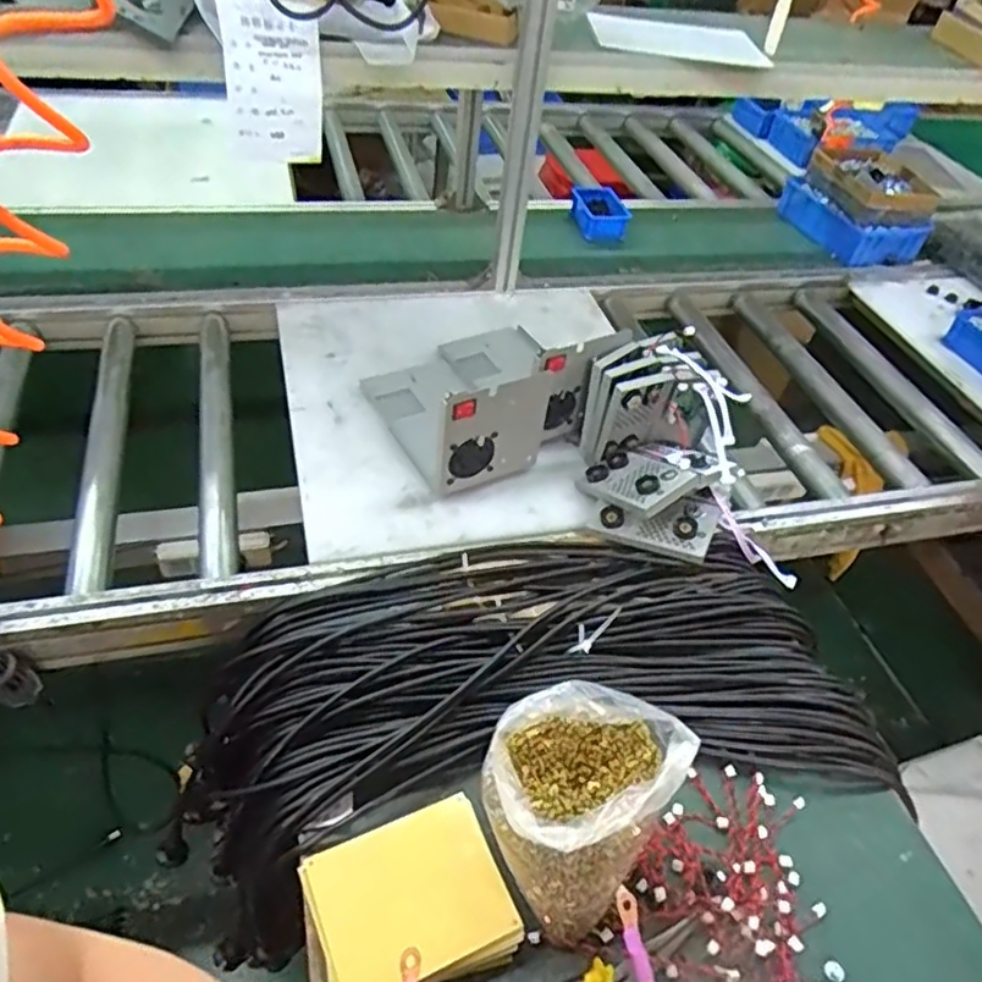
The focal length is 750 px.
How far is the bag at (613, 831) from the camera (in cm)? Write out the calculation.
Edges: (675, 716), (546, 937)
Actual span ≈ 22.9 cm
Span in pixels = √((675 − 546)² + (937 − 716)²) = 256 px
Depth = focal length × actual span ÷ span in pixels = 750 × 22.9 ÷ 256 = 67.1 cm
